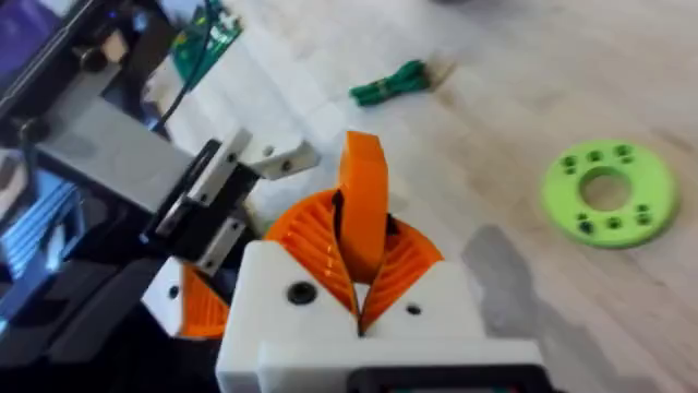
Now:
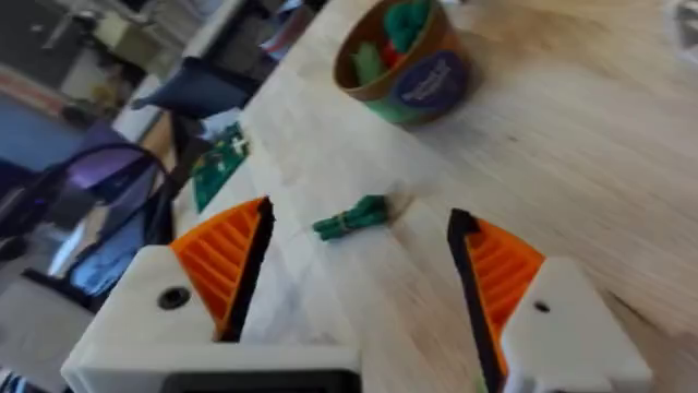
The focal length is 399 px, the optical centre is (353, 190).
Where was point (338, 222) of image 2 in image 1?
[378, 87]
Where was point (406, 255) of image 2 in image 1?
[451, 115]
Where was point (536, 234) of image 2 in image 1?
[582, 88]
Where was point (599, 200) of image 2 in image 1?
[642, 58]
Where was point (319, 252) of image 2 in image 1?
[351, 119]
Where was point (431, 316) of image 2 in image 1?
[481, 162]
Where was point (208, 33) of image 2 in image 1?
out of view
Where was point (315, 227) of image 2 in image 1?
[353, 93]
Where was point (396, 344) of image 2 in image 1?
[446, 188]
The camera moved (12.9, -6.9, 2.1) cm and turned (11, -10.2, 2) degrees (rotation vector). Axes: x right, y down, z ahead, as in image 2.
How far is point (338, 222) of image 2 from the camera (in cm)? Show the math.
Same point in image 1: (378, 87)
Lens distortion: small
Without the rotation = (378, 87) rotated by (-11, 10.2, -2) degrees = (447, 162)
Disparity in x = 447 - 338 = 109 px
Pixels from centre = 447 - 353 = 94 px
Depth = (focal length * move right - pixels from centre * move ahead) / disparity = (399 * 12.9 - 94 * 2.1) / 109 = (5147.1 - 197.4) / 109 = 4949.7 / 109 = 45.4 cm
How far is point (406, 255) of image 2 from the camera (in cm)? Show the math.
Same point in image 1: (451, 115)
Lens distortion: small
Without the rotation = (451, 115) rotated by (-11, 10.2, -2) degrees = (527, 186)
Disparity in x = 527 - 406 = 121 px
Pixels from centre = 527 - 353 = 174 px
Depth = (focal length * move right - pixels from centre * move ahead) / disparity = (399 * 12.9 - 174 * 2.1) / 121 = (5147.1 - 365.4) / 121 = 4781.7 / 121 = 39.5 cm
